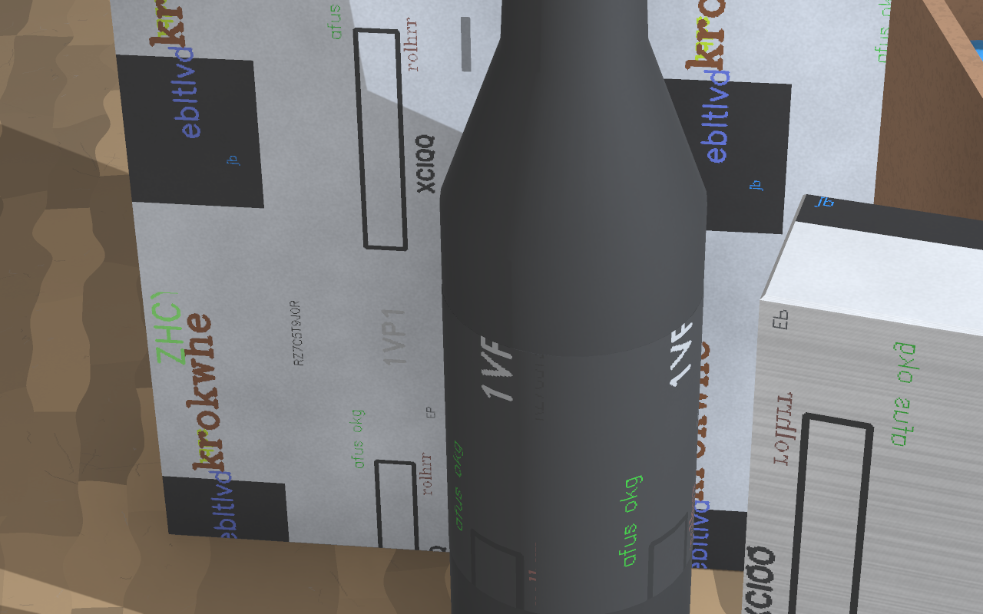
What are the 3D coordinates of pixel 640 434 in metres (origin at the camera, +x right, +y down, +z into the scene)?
(0.034, 0.029, 0.557)

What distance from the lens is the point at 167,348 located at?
636 millimetres

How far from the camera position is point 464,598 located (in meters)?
0.599

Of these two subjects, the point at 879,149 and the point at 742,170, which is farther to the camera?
the point at 879,149

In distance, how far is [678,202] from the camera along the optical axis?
53.5 centimetres

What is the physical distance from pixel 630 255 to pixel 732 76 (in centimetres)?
6.7

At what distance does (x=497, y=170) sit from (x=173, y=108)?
0.105 metres

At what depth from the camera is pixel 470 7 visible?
0.571m

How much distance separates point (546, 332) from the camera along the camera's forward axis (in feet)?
1.764

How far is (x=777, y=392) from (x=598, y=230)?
0.286ft

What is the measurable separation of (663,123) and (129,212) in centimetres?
32.3

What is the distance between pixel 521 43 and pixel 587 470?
0.102 meters

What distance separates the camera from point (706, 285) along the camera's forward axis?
0.607 meters

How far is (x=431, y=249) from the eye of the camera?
61.0 cm

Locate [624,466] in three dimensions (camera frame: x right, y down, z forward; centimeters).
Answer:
(3.0, 3.6, 56.0)

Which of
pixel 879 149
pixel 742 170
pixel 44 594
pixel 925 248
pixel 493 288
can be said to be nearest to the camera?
pixel 925 248

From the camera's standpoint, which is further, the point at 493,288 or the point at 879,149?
the point at 879,149

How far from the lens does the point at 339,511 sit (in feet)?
2.166

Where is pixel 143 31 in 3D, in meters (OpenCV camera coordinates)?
(-0.083, -0.065, 0.585)

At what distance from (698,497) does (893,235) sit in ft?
0.652

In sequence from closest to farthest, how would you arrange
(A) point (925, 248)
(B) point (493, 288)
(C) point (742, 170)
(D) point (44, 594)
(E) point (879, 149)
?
(A) point (925, 248) < (B) point (493, 288) < (C) point (742, 170) < (D) point (44, 594) < (E) point (879, 149)

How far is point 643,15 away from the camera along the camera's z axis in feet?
1.709
